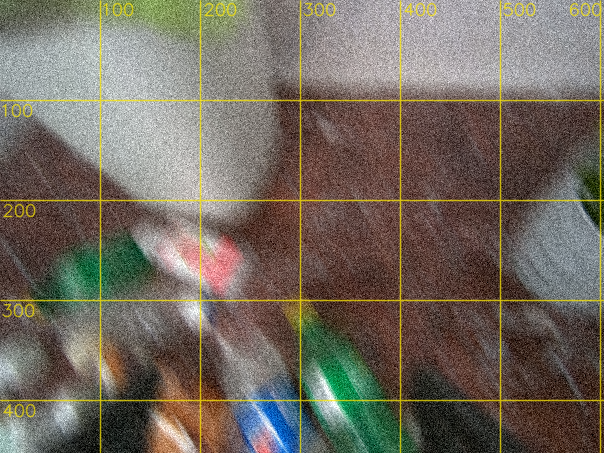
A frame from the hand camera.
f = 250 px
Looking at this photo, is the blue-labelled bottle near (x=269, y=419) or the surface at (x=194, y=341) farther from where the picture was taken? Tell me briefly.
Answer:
The surface at (x=194, y=341), by depth.
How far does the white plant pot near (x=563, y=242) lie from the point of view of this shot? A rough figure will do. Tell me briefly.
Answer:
The white plant pot near (x=563, y=242) sits about 221 millimeters away.
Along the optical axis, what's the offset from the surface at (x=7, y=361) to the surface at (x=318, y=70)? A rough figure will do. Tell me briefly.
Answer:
Around 234 millimeters, I think.
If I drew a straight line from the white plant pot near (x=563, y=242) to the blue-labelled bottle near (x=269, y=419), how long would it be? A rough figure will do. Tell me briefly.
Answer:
Roughly 271 millimeters.
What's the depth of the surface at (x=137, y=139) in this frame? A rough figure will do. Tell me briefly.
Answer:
Depth: 223 millimeters.
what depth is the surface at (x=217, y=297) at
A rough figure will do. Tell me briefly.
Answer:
285 millimeters.
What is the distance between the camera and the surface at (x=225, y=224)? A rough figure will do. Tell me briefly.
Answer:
Roughly 363 millimeters.
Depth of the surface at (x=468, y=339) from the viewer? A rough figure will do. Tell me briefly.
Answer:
Roughly 274 millimeters from the viewpoint.
